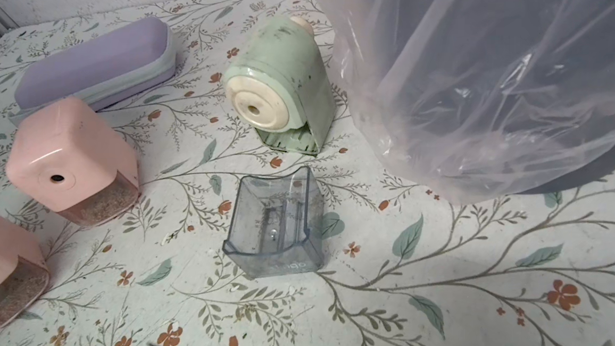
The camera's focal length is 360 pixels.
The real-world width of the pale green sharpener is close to 3.0 inches.
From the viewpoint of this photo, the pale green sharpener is 9.2 inches away.
